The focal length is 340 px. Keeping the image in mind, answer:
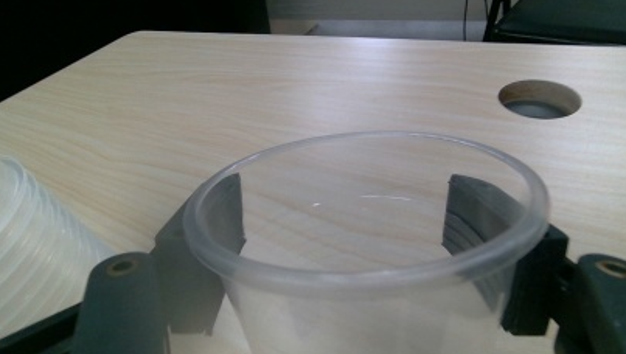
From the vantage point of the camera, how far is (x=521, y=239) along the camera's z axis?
0.067 meters

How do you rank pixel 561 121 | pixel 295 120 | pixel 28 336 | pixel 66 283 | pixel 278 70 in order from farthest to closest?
pixel 278 70
pixel 295 120
pixel 561 121
pixel 66 283
pixel 28 336

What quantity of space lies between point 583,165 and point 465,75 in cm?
11.8

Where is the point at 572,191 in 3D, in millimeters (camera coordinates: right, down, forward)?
(136, 8, 174)

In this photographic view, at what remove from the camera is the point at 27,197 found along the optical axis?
0.104 meters

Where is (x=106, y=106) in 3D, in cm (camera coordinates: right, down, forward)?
(-21.1, -7.2, 34.5)

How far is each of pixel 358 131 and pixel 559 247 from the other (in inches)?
7.03

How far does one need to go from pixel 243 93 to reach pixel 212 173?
0.345 ft

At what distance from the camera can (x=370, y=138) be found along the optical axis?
0.495ft

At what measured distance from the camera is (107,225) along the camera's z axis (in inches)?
8.54

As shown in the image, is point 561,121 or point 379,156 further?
point 561,121

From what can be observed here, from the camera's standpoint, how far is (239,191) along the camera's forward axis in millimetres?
135

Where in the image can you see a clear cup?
(367,247)

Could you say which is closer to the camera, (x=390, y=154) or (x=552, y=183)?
(x=390, y=154)

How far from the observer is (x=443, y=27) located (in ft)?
4.475

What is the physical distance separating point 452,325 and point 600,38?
0.987m

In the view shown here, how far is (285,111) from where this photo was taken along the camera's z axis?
27.9 centimetres

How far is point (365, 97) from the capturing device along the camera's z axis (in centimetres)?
27.3
